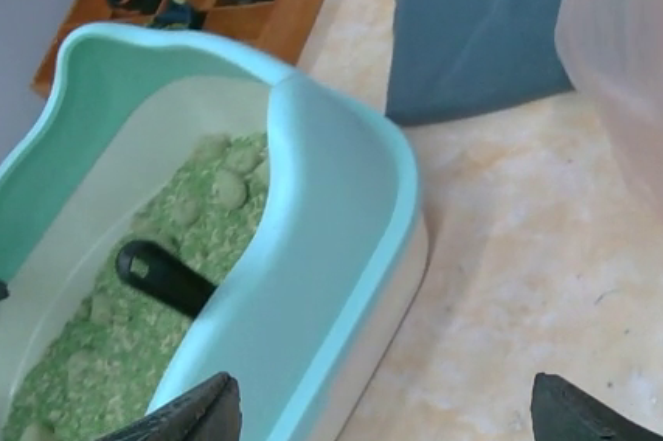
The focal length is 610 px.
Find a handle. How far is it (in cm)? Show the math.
Location: (148, 269)
Opposite edges: (150, 295), (176, 256)
Apparent size = √((176 - 150)² + (295 - 256)²) = 47 px
Physical size ≈ 2.2 cm
Depth = focal length · physical size / apparent size = 610 · 2.2 / 47 = 28.6 cm
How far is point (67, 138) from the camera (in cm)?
47.9
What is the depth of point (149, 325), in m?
0.524
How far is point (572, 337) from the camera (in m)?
0.385
